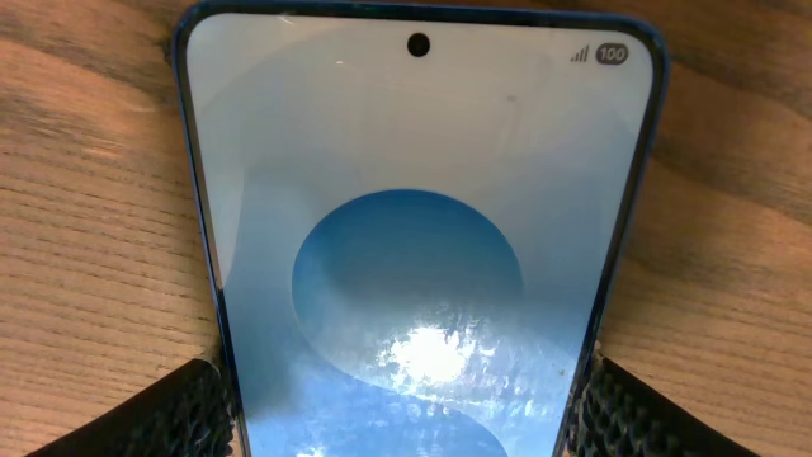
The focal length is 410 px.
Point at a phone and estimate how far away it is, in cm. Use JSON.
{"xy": [419, 137], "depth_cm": 6.8}
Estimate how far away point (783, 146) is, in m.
0.07
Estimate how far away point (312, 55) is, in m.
0.06
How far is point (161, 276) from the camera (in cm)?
8.6
